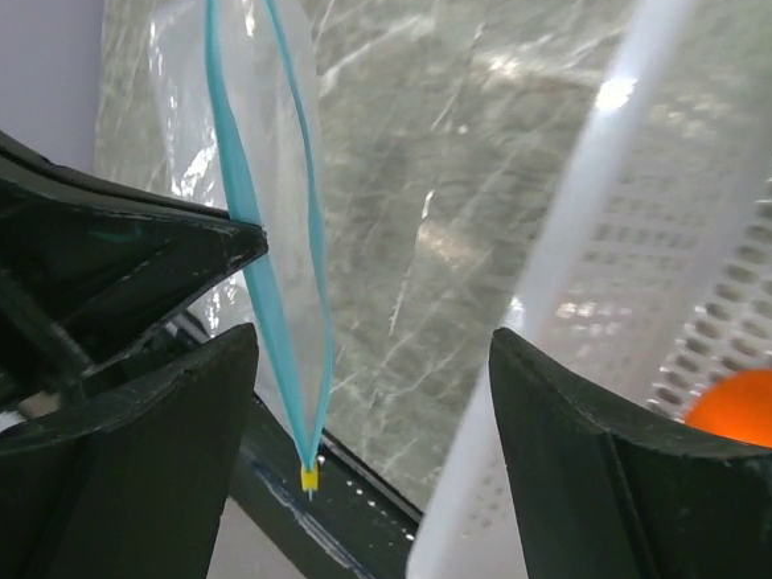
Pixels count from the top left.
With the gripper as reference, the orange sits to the right.
